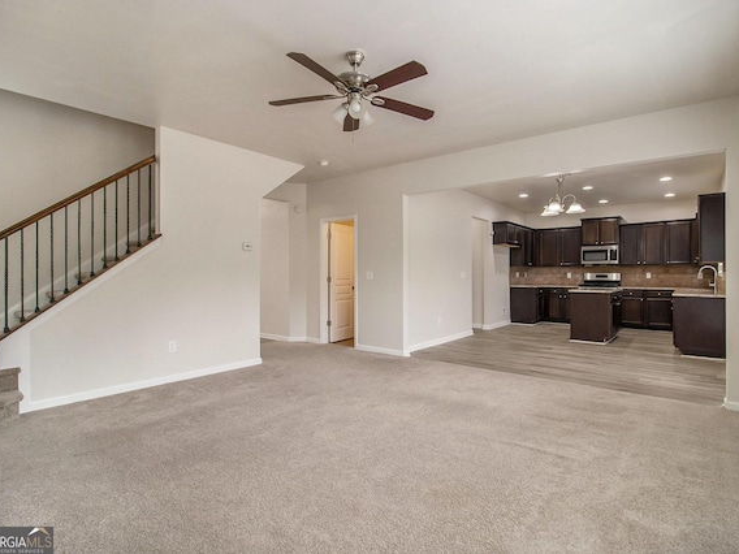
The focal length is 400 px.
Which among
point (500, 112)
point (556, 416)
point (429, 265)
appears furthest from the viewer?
point (429, 265)

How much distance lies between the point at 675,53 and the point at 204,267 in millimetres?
4772

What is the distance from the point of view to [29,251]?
4.46 meters

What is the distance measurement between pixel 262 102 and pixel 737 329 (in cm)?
453

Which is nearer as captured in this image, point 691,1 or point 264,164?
point 691,1

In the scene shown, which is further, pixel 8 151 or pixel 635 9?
pixel 8 151

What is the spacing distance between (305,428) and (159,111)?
3.26 m

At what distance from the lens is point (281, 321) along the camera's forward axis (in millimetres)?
7000

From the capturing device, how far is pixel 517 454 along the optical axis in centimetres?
252

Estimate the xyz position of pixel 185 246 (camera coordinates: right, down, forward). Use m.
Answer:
(-2.05, -0.34, 4.61)

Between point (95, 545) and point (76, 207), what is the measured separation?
420 cm

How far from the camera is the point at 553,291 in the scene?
8.98 m

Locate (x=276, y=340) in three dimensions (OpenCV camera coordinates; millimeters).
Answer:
(-1582, 1081, 6969)

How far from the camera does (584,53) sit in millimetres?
2748

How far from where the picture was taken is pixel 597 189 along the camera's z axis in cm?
701

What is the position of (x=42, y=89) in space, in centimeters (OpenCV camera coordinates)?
(-275, -159, 352)

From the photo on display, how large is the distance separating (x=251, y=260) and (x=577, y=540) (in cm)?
448

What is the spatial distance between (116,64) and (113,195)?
234 cm

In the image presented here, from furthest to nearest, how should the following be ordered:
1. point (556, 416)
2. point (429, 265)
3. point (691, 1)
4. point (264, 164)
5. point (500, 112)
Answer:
point (429, 265) > point (264, 164) > point (500, 112) > point (556, 416) > point (691, 1)

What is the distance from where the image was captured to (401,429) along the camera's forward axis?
2.97 meters

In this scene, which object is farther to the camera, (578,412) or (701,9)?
(578,412)

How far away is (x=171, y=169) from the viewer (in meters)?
4.48

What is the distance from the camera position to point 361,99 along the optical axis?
2.97 m
